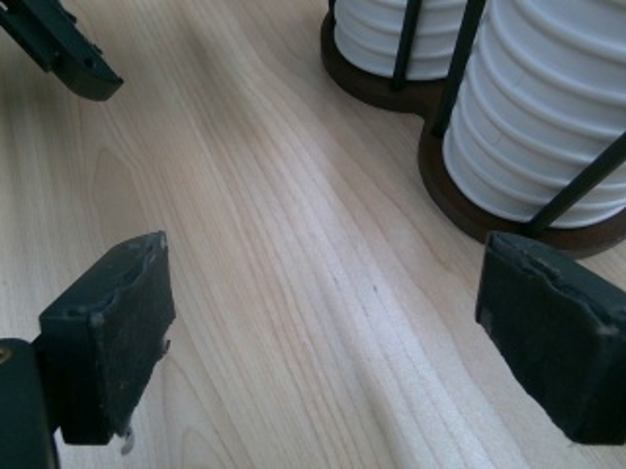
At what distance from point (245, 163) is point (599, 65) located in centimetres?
15.5

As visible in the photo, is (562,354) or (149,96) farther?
(149,96)

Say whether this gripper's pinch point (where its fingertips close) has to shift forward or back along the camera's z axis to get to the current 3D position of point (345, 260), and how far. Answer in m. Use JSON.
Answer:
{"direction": "forward", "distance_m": 0.084}

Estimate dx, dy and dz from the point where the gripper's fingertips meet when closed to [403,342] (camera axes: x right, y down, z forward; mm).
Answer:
(35, 38, 65)

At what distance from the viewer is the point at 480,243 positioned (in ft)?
0.652

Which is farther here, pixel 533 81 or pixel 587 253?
pixel 587 253

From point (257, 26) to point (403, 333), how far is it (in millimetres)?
217

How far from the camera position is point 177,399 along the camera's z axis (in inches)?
6.67

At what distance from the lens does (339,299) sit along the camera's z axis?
18.8 centimetres

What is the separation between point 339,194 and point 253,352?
3.43 inches

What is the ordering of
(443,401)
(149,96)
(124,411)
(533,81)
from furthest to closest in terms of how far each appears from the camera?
(149,96), (443,401), (533,81), (124,411)

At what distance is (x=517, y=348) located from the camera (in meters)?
0.084

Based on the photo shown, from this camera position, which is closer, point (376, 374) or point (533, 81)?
point (533, 81)

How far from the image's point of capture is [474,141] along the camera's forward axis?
17.7 cm

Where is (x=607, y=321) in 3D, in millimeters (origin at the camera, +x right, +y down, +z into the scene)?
(44, 13, 65)

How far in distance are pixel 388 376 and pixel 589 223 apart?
10.7 cm

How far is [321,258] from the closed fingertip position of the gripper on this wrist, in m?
0.085

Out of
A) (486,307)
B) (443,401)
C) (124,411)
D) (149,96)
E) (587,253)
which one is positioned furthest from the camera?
(149,96)

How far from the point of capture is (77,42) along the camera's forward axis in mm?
142

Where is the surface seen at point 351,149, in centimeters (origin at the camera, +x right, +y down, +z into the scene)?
(2.0, -4.5, 22.6)

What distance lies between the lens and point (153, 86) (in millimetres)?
254

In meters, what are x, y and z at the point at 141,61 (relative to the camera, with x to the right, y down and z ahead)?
(-0.110, -0.111, 0.266)

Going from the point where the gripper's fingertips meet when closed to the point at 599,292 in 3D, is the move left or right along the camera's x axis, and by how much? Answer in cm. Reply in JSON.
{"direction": "right", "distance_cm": 4.3}

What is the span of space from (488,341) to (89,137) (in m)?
0.232

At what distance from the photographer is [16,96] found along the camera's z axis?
0.839ft

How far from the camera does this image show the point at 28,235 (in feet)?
0.683

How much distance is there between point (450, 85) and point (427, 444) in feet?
0.486
